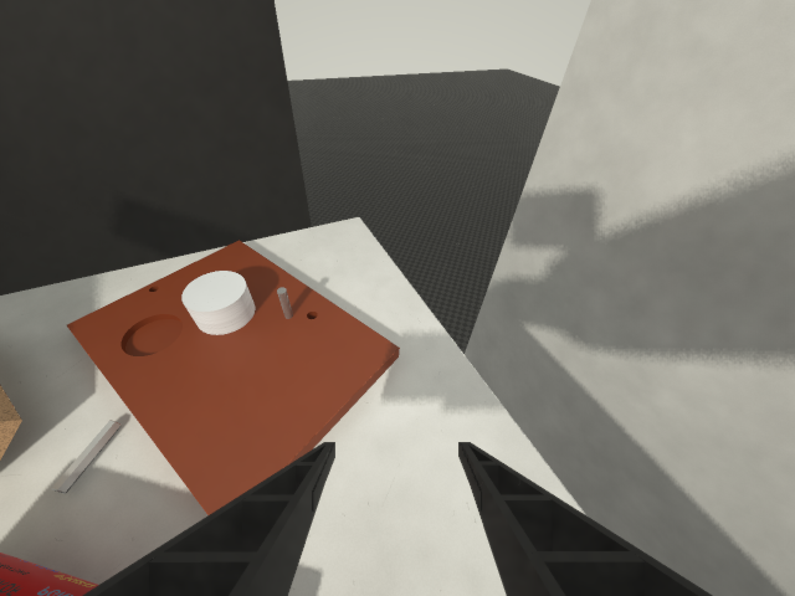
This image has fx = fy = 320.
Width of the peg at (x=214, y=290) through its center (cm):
4 centimeters
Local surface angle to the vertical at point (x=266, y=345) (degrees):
90°
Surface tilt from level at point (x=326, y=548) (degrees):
0°
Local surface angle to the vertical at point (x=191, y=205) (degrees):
0°
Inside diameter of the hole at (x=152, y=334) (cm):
4 centimeters
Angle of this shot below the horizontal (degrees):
46°
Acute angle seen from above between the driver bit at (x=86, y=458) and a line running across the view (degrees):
78°
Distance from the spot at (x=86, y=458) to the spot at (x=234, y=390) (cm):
8 centimeters
